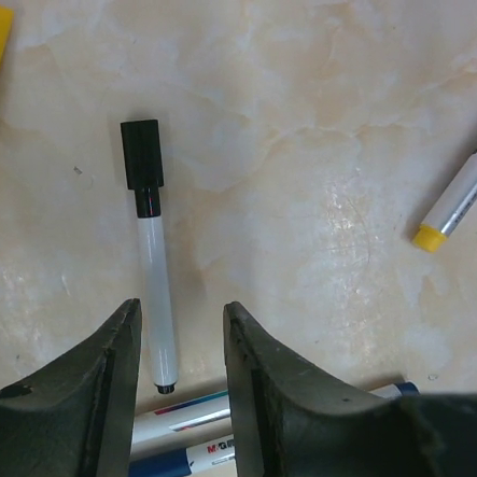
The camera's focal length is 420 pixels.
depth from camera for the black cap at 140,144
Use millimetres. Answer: 142 millimetres
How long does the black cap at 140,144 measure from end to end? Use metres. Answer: 0.023 metres
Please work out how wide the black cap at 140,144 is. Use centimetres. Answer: 1.2 centimetres
